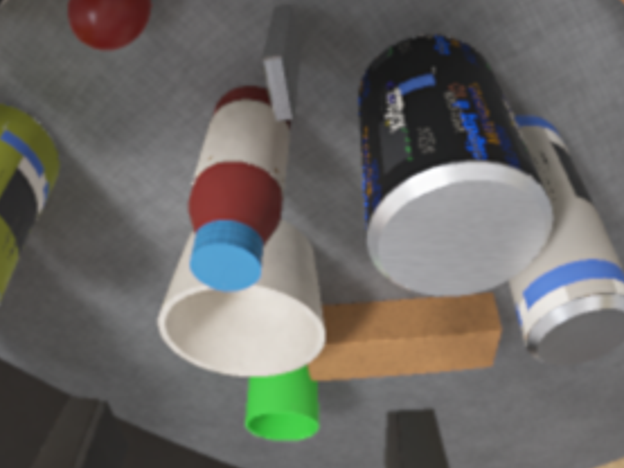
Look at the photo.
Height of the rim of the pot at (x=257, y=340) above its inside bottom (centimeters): 6.1
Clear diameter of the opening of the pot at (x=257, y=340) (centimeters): 9.7
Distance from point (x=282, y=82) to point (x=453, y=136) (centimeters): 7.3
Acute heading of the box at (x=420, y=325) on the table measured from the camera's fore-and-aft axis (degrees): 81
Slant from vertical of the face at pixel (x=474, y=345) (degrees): 89
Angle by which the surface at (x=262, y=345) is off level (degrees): 84
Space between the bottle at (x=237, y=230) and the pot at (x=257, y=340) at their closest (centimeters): 4.3
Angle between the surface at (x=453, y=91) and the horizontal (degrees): 90
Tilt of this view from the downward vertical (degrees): 46
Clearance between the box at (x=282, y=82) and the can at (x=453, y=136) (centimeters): 3.2
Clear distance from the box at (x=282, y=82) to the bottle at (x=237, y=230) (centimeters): 1.9
